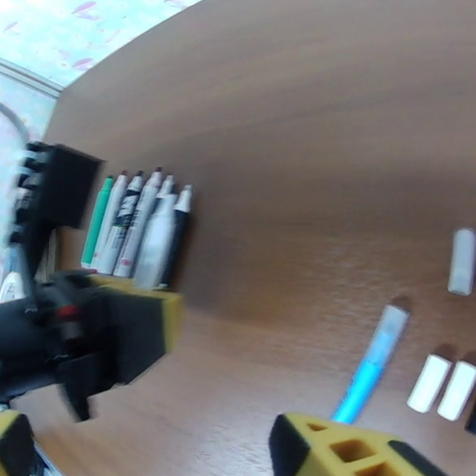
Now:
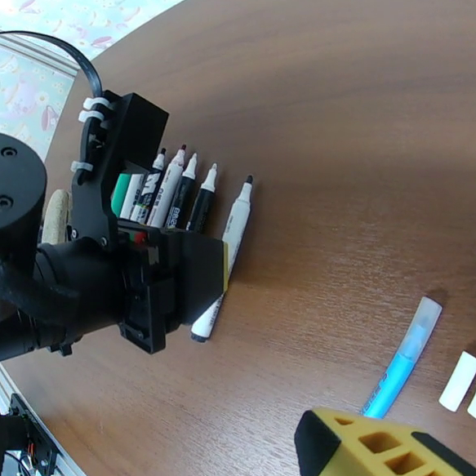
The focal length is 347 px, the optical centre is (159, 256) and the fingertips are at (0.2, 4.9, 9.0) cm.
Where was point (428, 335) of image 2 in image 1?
[395, 341]
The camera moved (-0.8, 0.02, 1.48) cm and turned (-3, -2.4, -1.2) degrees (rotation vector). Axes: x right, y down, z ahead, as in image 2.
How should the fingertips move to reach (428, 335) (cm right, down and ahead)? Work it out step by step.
Match in image 1: (395, 341)
Lens distortion: too large to triangulate
Depth ≈ 14.3 cm
Right of the camera ≈ 15.3 cm
Down from the camera ≈ 4.5 cm
From the fingertips = (right, down, depth) - fingertips = (15.3, 4.5, 14.3) - (0.2, 4.9, 9.0) = (15.1, -0.4, 5.3) cm
Between the fingers? no
